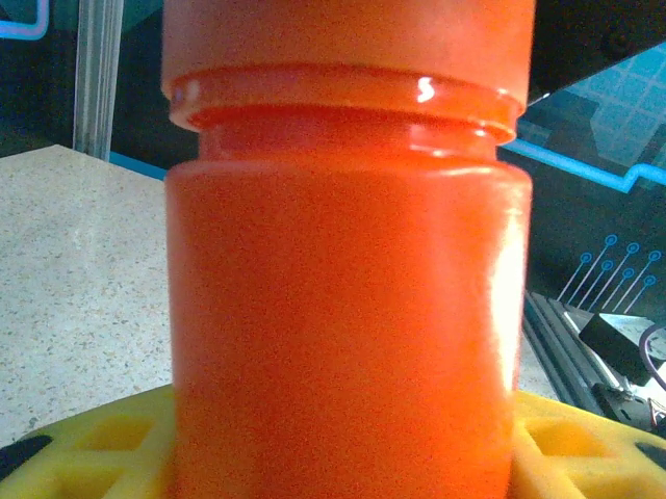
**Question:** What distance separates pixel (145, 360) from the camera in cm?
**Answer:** 30.0

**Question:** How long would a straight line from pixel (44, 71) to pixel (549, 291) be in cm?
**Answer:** 79.8

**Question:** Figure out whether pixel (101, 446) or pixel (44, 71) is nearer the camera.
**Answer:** pixel (101, 446)

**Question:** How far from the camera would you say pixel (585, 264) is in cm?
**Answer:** 63.0

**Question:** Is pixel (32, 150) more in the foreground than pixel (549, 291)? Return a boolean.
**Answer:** true

